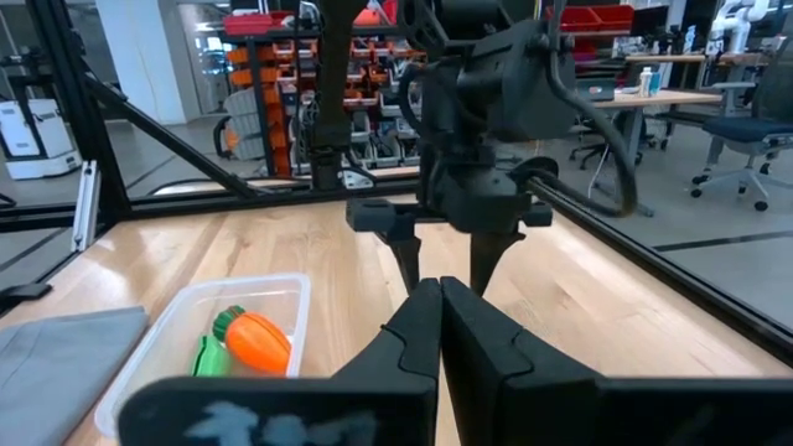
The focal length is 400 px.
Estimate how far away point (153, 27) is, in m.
4.660
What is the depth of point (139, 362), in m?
0.291
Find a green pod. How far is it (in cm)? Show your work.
Position in the image: (213, 358)
Edges: (196, 356), (229, 356)
Span in the image = 229 - 196 = 33 px
True span ≈ 2.6 cm
Depth = focal length × true span / span in the image = 400 × 2.6 / 33 = 31.5 cm
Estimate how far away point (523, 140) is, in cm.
27.8
